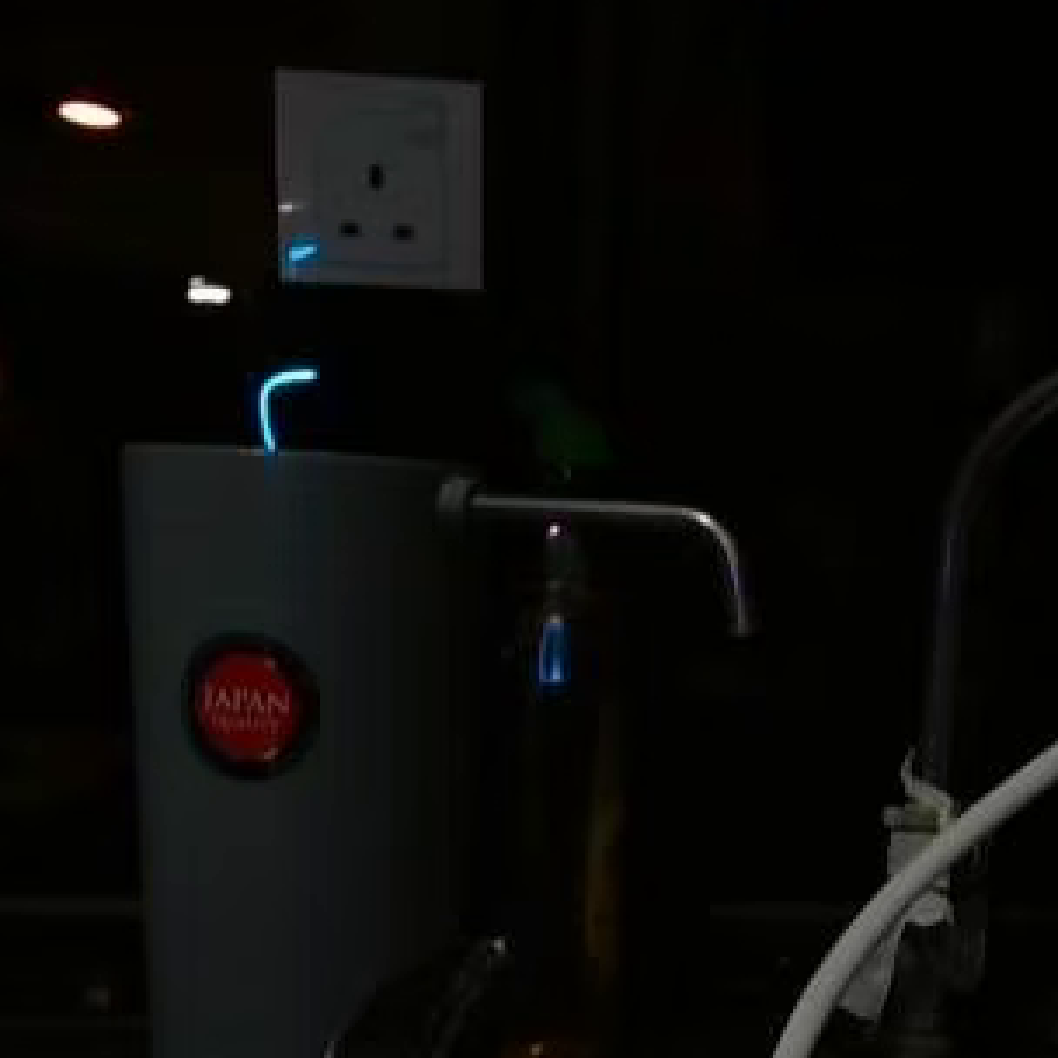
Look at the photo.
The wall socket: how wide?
3.2 inches.

